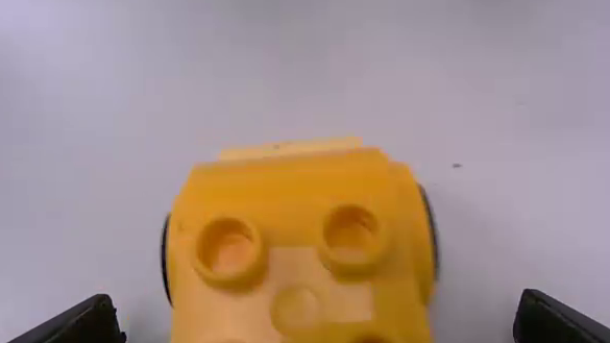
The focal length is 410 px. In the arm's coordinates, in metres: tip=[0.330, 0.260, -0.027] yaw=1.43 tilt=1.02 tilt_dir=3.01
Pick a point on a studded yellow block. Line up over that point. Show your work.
Studded yellow block: at (299, 244)
Where the gripper would land: (317, 316)
Gap right in the picture ≈ -0.003 m
Gap up in the picture ≈ 0.004 m
Picture right, in the arm's axes = (cos(yaw), sin(yaw)) = (cos(1.43), sin(1.43)) = (0.140, 0.990)
Picture up, in the arm's axes = (-sin(yaw), cos(yaw)) = (-0.990, 0.140)
Move = gap right * picture right + gap up * picture up = -0.003 * (0.140, 0.990) + 0.004 * (-0.990, 0.140) = (-0.004, -0.002) m
Goal = tip + move = (0.330, 0.260) + (-0.004, -0.002) = (0.326, 0.258) m
Length of the move = sqrt((-0.004)^2 + (-0.002)^2) = 0.004 m
Already lined up (within 0.02 m)? 0.004 < 0.02, so yes
